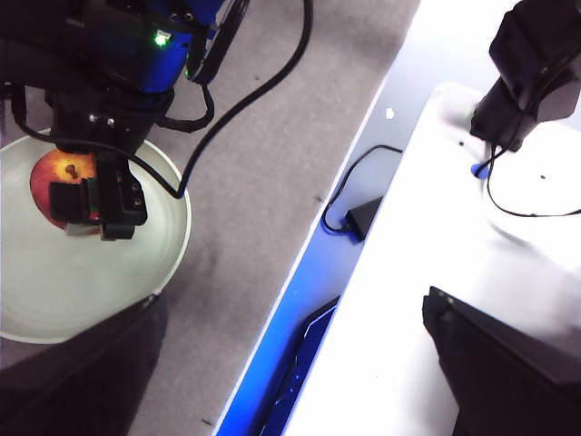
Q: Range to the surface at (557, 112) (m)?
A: 0.370
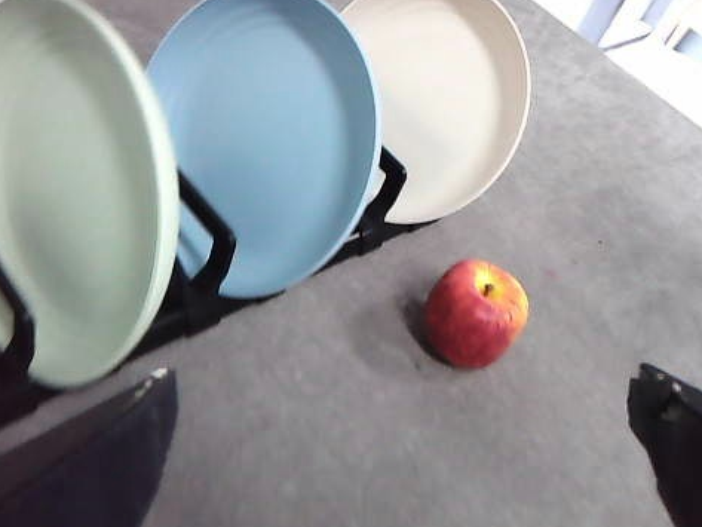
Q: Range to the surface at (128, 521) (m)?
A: 0.116
